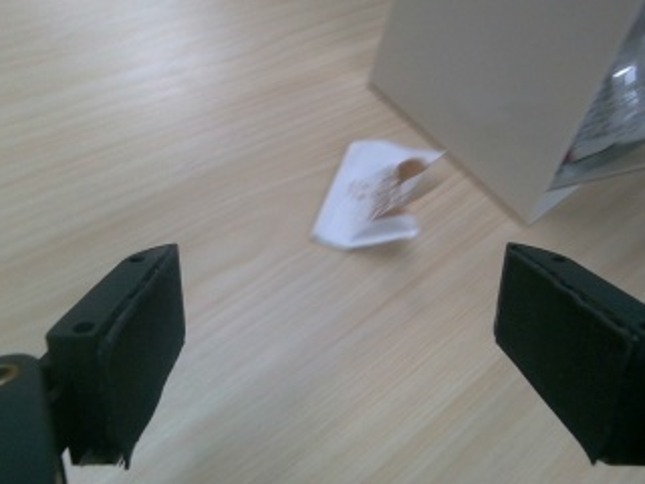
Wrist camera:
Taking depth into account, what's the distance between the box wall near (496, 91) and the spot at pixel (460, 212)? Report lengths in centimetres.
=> 6.0
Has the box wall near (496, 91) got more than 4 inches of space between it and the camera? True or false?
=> true
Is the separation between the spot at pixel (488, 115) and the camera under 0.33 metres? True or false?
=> true
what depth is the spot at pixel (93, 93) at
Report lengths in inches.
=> 8.8
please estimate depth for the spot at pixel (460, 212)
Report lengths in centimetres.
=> 22.9
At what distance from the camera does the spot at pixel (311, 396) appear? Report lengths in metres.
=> 0.166
